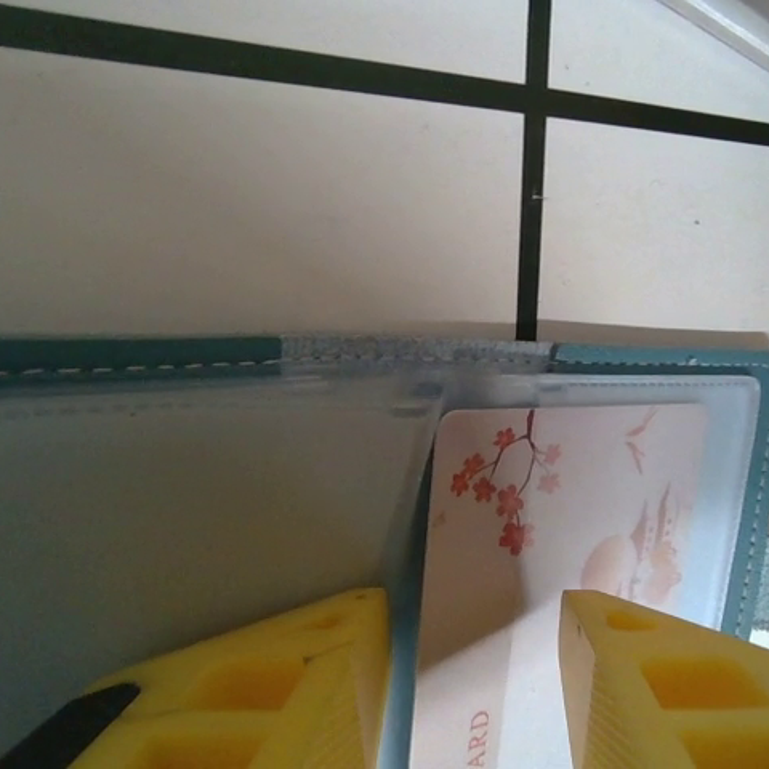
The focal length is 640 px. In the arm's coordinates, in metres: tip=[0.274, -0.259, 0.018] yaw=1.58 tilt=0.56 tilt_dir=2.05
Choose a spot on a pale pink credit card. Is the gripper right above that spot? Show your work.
Pale pink credit card: pixel (595, 513)
Spot straight below the gripper: (454, 601)
Gap right in the picture ≈ 0.026 m
Gap up in the picture ≈ 0.011 m
Picture right, in the arm's axes = (cos(yaw), sin(yaw)) = (cos(1.58), sin(1.58)) = (-0.009, 1.000)
Picture up, in the arm's axes = (-sin(yaw), cos(yaw)) = (-1.000, -0.009)
Move = gap right * picture right + gap up * picture up = 0.026 * (-0.009, 1.000) + 0.011 * (-1.000, -0.009) = (-0.011, 0.026) m
Target = tip + move = (0.274, -0.259) + (-0.011, 0.026) = (0.263, -0.233) m
Length of the move = sqrt((-0.011)^2 + 0.026^2) = 0.028 m
Lined up (within 0.02 m)? 0.028 >= 0.02, so no
